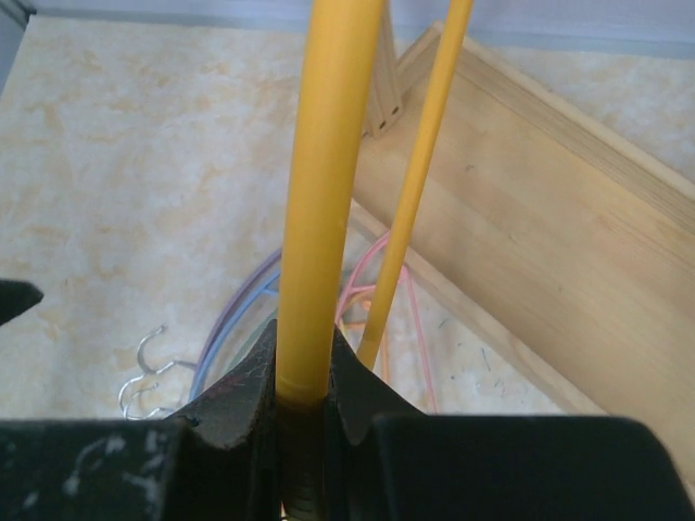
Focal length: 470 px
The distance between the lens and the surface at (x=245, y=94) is 608 millimetres.
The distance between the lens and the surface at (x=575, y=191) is 518 millimetres.
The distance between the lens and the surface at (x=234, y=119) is 602 millimetres.
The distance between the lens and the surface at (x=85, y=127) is 632 millimetres.
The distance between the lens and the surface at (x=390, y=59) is 445 millimetres.
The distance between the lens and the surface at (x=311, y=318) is 77 millimetres.
